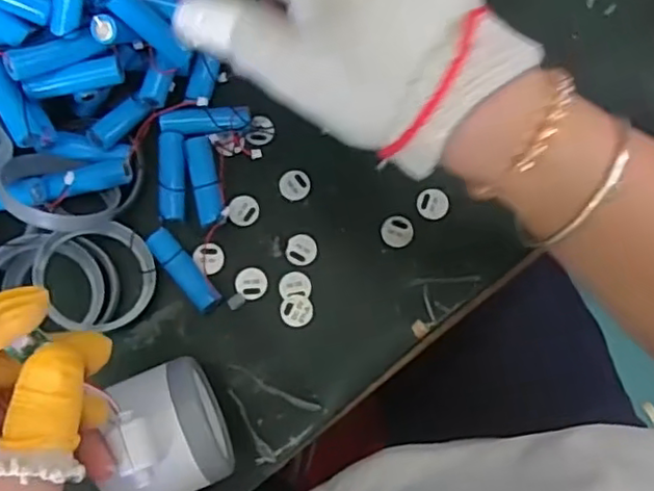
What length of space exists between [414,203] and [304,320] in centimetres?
8.6

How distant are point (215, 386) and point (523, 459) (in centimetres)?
15.4

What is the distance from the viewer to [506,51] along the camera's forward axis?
0.252 m

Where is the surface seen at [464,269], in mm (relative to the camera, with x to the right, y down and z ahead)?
(72, 13, 352)

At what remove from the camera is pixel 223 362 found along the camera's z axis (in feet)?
1.128

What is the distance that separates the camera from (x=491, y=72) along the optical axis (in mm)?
243

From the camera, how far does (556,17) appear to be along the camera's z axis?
38.2 centimetres

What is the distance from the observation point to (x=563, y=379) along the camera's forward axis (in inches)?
16.68

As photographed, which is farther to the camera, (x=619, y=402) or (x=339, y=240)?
(x=619, y=402)

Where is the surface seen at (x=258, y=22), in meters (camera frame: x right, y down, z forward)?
(-0.027, -0.089, 0.266)

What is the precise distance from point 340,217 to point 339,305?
47mm

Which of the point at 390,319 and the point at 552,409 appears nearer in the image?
the point at 390,319

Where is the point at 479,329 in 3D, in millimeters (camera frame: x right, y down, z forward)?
(102, 56, 448)

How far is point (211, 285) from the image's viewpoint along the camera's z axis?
1.125 feet

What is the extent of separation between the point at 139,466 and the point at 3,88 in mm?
192

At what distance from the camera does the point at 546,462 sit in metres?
0.256

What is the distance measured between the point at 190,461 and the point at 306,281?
0.365 feet

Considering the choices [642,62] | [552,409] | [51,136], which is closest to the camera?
[51,136]

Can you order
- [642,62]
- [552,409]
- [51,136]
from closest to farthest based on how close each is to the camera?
[51,136], [642,62], [552,409]

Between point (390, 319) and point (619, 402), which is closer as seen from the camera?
point (390, 319)

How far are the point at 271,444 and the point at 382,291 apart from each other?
95 mm

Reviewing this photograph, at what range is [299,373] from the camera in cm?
34.0

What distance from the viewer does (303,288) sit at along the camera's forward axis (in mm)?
350
